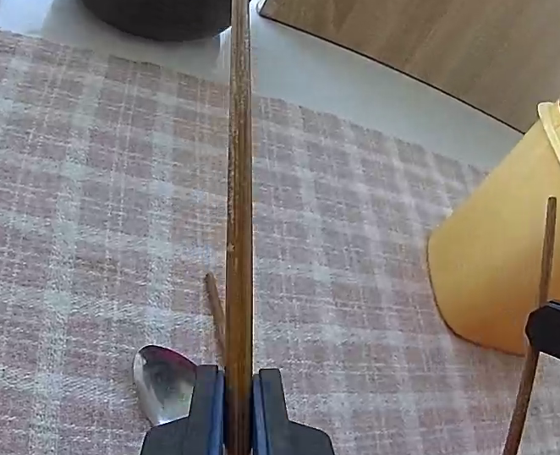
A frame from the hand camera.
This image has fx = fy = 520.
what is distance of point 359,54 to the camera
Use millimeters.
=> I'd say 514 millimeters.
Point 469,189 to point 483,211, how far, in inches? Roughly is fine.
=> Straight line: 6 inches.
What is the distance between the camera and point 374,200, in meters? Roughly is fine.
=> 0.37 meters, roughly.
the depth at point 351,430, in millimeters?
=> Approximately 253 millimeters.
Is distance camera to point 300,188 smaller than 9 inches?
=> no
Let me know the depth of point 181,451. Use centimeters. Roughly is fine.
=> 9 centimeters, roughly.
